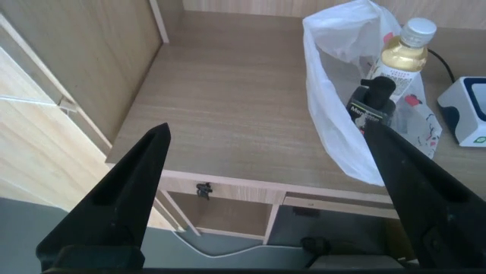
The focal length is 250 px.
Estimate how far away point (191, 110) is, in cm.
48.8
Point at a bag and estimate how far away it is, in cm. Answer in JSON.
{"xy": [350, 30], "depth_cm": 49.4}
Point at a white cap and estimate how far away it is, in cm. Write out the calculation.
Position in the image: (419, 30)
Opposite edges: (410, 46), (425, 18)
Apparent size = √((425 − 410)² + (46 − 18)²) = 32 px
True size ≈ 4.5 cm
Distance from the camera = focal length × true size / apparent size = 250 × 4.5 / 32 = 35.2 cm
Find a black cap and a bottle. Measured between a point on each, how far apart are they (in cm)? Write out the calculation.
Black cap: pixel (382, 86), depth ≈ 34.8 cm
Bottle: pixel (400, 62), depth ≈ 36.2 cm
Difference across the image ≈ 5.2 cm
Depth difference = 36.2 − 34.8 = 1.4 cm
Distance = √(difference across the image² + depth difference²) = √(5.2² + 1.4²) = 5.4 cm
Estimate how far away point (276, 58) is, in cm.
57.6
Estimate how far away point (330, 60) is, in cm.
55.7
